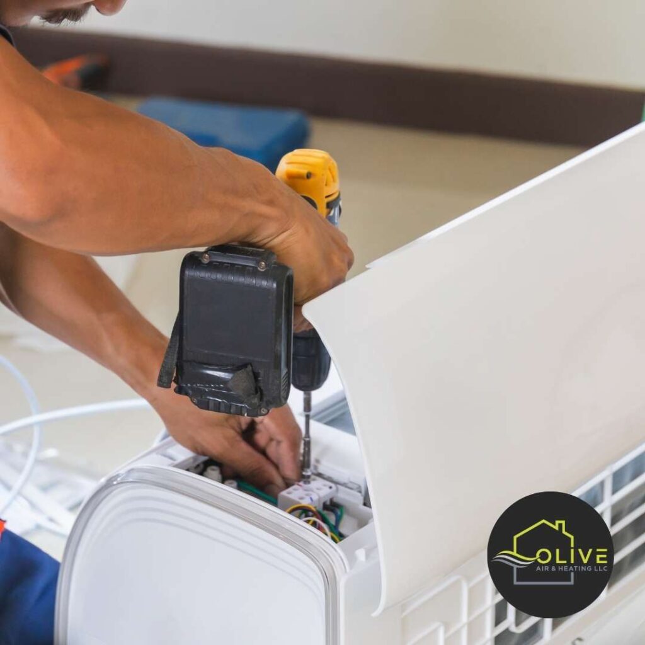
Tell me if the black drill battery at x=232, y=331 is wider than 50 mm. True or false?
true
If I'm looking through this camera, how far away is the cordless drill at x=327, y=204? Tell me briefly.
Looks like 1165 mm.
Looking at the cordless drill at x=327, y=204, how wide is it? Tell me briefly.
roughly 90 mm
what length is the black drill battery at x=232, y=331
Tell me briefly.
Looks like 110 mm.
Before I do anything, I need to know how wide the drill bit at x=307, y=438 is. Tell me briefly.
Roughly 7 mm.
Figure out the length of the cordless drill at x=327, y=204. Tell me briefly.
Best guess, 252 mm.
